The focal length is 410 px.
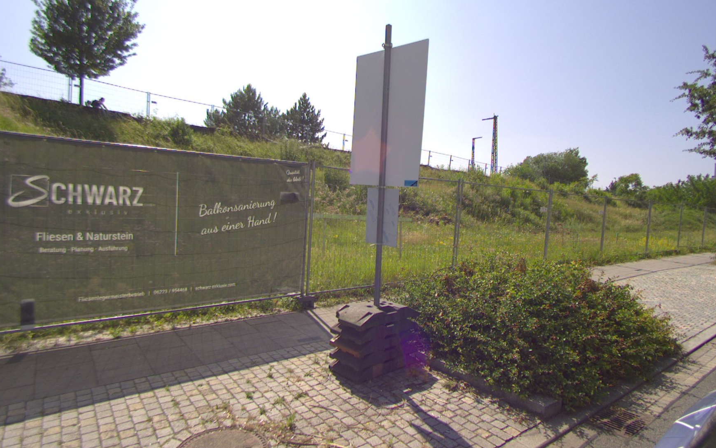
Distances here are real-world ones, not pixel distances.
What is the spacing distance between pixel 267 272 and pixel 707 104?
17.2 m

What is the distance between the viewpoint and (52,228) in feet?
12.8

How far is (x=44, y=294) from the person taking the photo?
4023 millimetres

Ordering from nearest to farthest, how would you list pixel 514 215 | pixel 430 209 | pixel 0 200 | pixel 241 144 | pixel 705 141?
pixel 0 200
pixel 705 141
pixel 430 209
pixel 241 144
pixel 514 215

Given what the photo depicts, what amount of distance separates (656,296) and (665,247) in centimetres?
1005

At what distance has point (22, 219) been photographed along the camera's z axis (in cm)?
379

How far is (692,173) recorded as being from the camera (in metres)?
69.4

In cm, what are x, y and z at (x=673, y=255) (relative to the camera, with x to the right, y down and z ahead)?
(1167, 112, 1506)

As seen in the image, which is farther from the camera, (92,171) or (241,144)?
(241,144)

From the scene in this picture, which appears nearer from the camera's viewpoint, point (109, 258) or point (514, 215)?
point (109, 258)

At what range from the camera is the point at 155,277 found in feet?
15.1

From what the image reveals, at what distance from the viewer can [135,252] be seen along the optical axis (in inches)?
172

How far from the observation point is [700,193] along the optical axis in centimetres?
6807

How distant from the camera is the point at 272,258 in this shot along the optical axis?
5.44 meters

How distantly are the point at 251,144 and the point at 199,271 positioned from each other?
21212 mm

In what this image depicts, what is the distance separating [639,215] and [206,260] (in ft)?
161

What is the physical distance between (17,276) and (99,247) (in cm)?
68

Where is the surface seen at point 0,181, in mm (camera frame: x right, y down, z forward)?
(-3213, -370, 3688)

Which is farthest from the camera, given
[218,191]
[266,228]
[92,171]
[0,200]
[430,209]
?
[430,209]

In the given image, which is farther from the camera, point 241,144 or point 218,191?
point 241,144

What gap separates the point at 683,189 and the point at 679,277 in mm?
79511

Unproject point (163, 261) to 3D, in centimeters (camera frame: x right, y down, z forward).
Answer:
(-217, 41, 457)

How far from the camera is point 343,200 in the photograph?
56.9 feet
